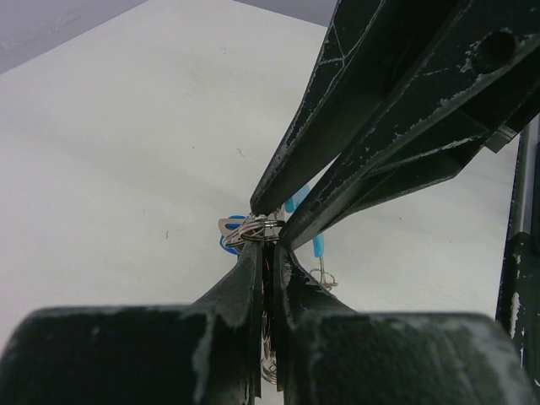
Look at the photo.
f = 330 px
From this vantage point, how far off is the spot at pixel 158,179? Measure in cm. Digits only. 37.2
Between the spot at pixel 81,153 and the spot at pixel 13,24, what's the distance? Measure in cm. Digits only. 28.7
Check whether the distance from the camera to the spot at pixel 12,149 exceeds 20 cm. Yes.
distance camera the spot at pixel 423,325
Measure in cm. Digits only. 3.3
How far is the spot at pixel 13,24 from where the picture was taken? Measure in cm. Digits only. 49.6
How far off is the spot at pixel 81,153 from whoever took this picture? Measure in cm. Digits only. 39.1
